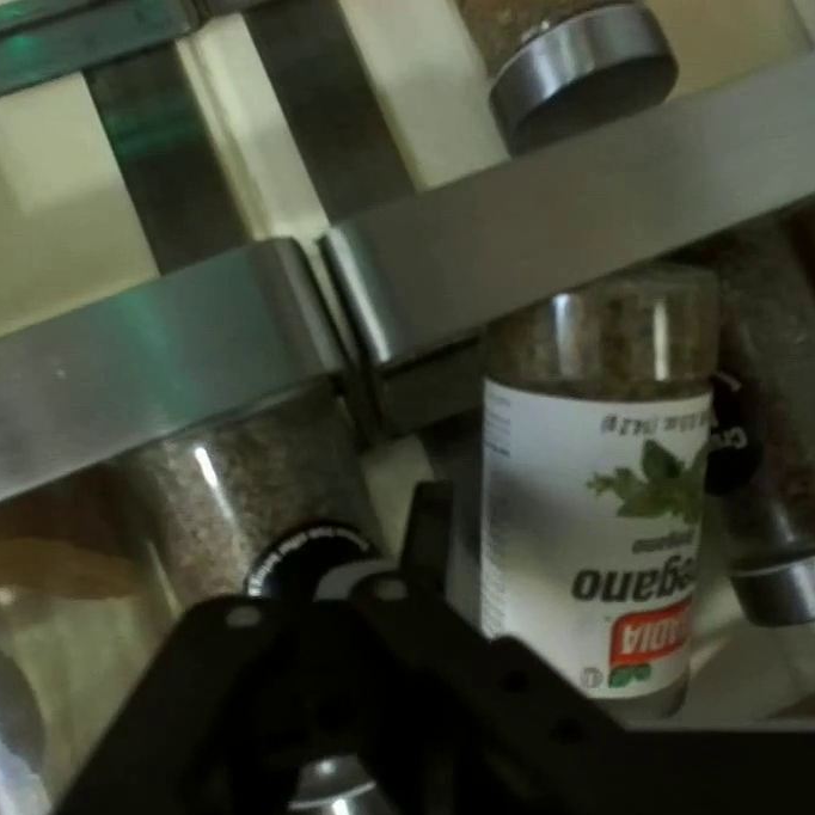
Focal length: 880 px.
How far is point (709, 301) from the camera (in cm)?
15.6
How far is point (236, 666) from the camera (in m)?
0.10
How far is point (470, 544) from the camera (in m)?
0.22
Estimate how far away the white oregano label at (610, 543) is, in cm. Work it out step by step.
Physical span ≈ 4.1 cm
Opposite edges: (482, 536), (697, 549)
Apparent span = √((697 − 482)² + (549 − 536)²) = 215 px
Depth = focal length × physical span / apparent span = 880 × 4.1 / 215 = 16.8 cm
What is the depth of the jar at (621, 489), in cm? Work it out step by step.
Physical span ≈ 4.1 cm
Opposite edges: (483, 482), (703, 494)
Apparent span = √((703 − 483)² + (494 − 482)²) = 220 px
Depth = focal length × physical span / apparent span = 880 × 4.1 / 220 = 16.4 cm
